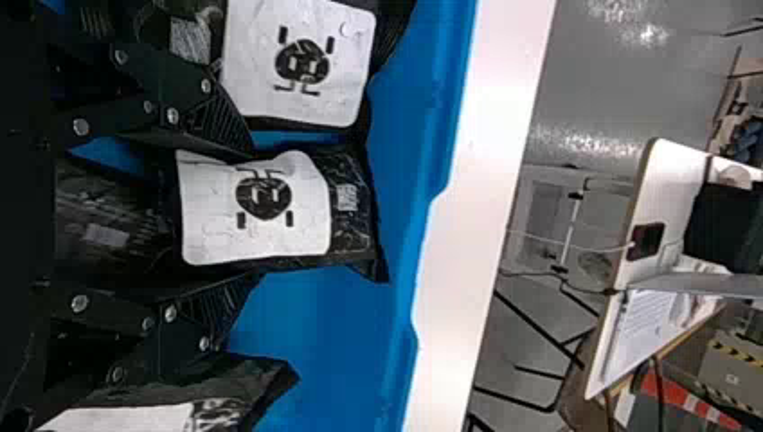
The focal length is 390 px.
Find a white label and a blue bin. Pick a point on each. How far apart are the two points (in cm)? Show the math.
White label: pixel (297, 40), depth ≈ 18.2 cm
Blue bin: pixel (324, 319), depth ≈ 25.8 cm
Gap across the image ≈ 15.1 cm
Depth gap = 25.8 - 18.2 = 7.6 cm
Total distance = sqrt(gap across the image^2 + depth gap^2) = sqrt(15.1^2 + 7.6^2) = 16.9 cm
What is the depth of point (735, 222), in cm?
94.5
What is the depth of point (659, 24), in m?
2.23
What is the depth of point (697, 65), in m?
2.80
